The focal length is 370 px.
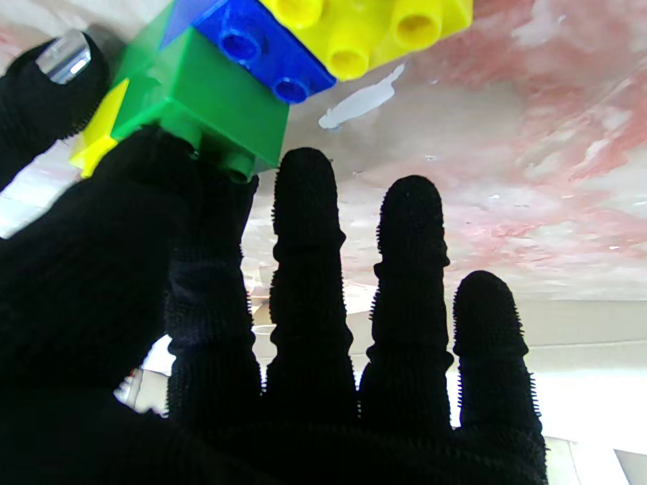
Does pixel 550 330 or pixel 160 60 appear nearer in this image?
pixel 160 60

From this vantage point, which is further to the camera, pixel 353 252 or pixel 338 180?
pixel 353 252

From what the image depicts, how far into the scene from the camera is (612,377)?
336 millimetres

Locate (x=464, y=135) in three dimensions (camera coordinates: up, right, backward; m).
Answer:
(0.041, 0.054, -0.147)

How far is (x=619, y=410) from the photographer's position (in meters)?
0.325

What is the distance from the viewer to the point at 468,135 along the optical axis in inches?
5.73

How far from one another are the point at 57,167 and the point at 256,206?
0.399 feet

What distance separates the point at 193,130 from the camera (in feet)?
0.289

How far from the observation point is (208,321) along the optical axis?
11.3cm

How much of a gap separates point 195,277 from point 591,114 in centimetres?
14.1

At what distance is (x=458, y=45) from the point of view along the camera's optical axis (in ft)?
0.350

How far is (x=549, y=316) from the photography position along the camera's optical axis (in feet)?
1.249

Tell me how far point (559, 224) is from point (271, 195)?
0.539 feet

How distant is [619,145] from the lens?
5.61 inches

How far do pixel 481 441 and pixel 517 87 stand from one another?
0.353 ft

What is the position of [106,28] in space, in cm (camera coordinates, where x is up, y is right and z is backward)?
(6.6, -6.7, -10.9)

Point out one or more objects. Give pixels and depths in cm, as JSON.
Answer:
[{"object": "green brick", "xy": [204, 102], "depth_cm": 8.4}]

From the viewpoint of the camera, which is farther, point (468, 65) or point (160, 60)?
point (468, 65)
